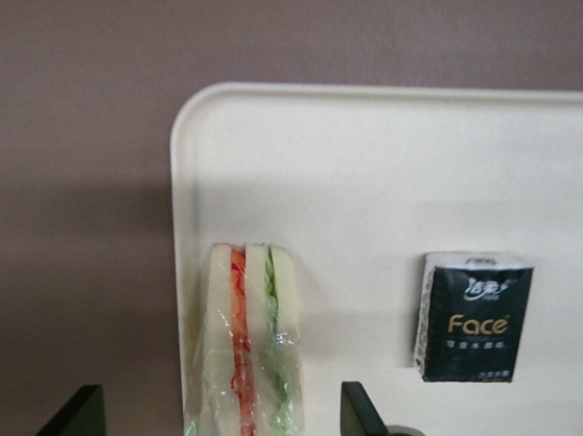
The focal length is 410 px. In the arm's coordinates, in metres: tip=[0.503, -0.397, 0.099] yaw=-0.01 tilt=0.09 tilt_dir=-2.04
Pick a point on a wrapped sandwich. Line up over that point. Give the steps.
Wrapped sandwich: at (248, 365)
Spot straight below the gripper: (255, 326)
Gap right in the image ≈ -0.003 m
Gap up in the image ≈ -0.015 m
Image right, in the arm's axes = (cos(yaw), sin(yaw)) = (cos(-0.01), sin(-0.01)) = (1.000, -0.010)
Image up, in the arm's axes = (-sin(yaw), cos(yaw)) = (0.010, 1.000)
Move = gap right × image right + gap up × image up = -0.003 × (1.000, -0.010) + (-0.015) × (0.010, 1.000) = (-0.003, -0.015) m
Target = tip + move = (0.503, -0.397) + (-0.003, -0.015) = (0.500, -0.412) m
Distance to move = √((-0.003)² + (-0.015)²) = 0.015 m
Already lined up (within 0.02 m)? 0.015 < 0.02, so yes
